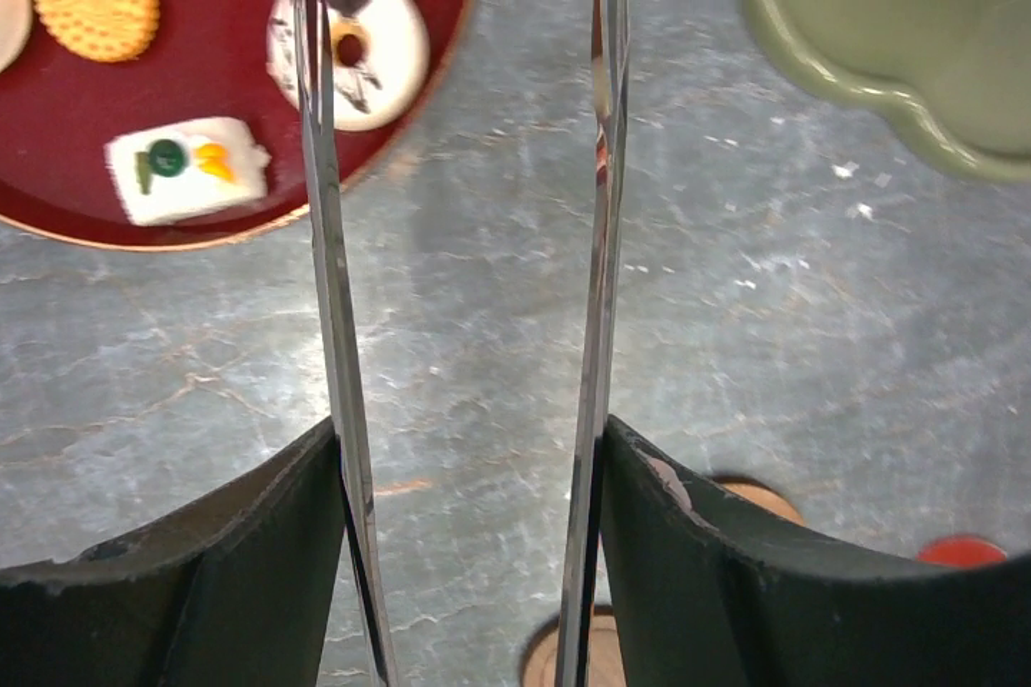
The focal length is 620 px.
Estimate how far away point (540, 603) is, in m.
0.364
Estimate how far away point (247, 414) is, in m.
0.323
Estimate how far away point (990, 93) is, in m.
0.313
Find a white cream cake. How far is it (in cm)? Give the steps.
Location: (188, 165)
Opposite edges: (115, 186), (264, 150)
Apparent size = sqrt((264 - 115)^2 + (186 - 150)^2) = 153 px
True size: about 6.3 cm
Distance from the camera = focal length * true size / apparent size = 620 * 6.3 / 153 = 25.5 cm
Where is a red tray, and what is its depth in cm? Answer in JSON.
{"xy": [2, 136], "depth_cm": 28.1}
